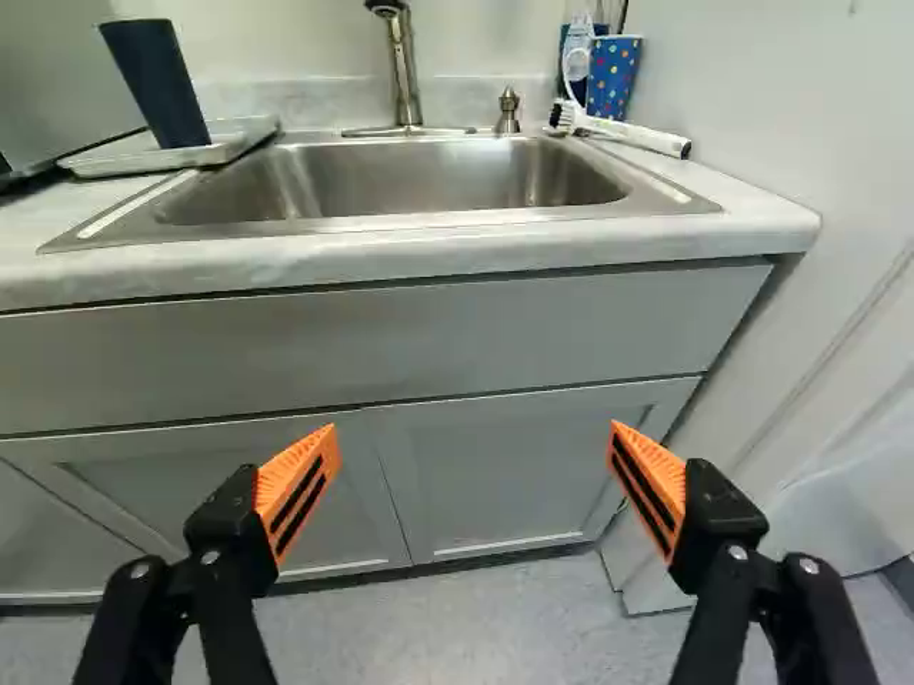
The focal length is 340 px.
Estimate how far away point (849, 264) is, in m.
0.337
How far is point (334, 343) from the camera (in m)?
0.363
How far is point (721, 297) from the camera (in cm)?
39.0
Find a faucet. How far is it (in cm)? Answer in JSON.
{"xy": [410, 117], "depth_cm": 65.8}
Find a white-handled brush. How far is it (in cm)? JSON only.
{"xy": [569, 117], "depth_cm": 65.0}
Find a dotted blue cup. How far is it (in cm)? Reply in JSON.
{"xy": [614, 56], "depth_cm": 61.0}
